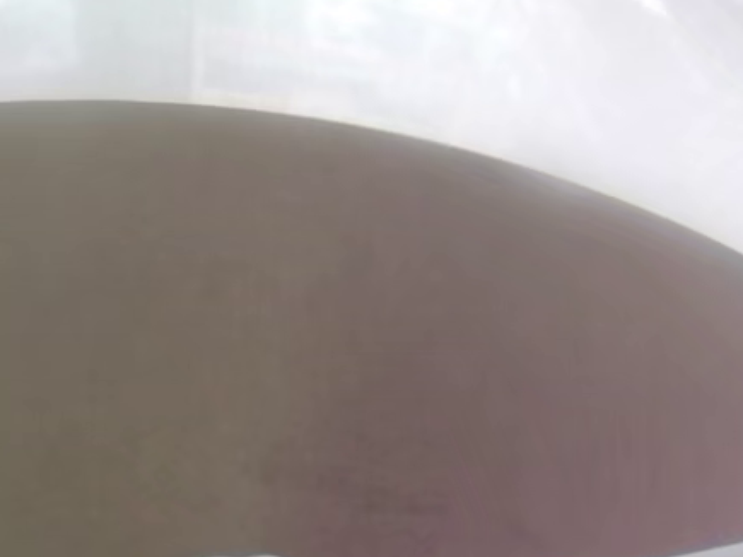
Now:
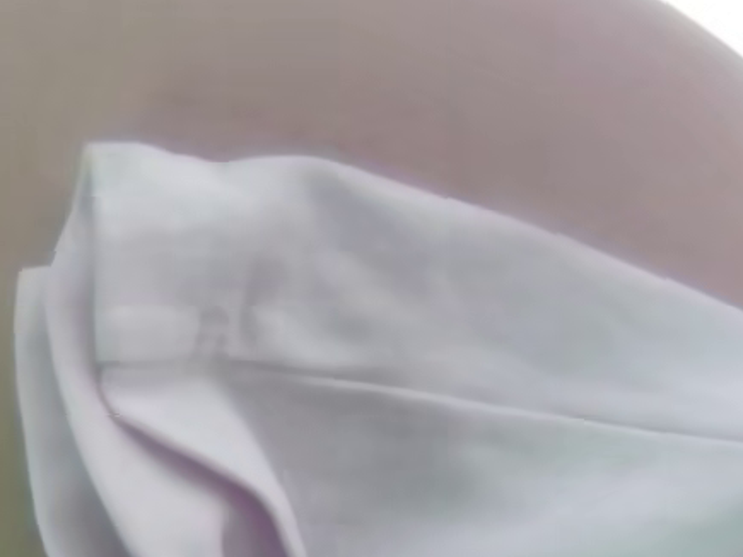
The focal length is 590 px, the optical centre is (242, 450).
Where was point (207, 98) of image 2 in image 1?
[300, 463]
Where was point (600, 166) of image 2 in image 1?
[638, 464]
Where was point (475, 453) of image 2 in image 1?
out of view
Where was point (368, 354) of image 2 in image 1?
out of view
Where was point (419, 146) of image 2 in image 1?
[485, 491]
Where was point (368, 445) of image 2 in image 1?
out of view
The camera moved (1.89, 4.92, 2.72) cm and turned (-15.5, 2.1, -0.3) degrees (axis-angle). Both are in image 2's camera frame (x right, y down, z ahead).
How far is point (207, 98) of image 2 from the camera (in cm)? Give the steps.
Same point in image 1: (300, 463)
Lens distortion: too large to triangulate
Depth by eye ≈ 13.0 cm
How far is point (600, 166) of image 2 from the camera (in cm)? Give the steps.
Same point in image 1: (638, 464)
Lens distortion: too large to triangulate
Depth by eye ≈ 14.7 cm
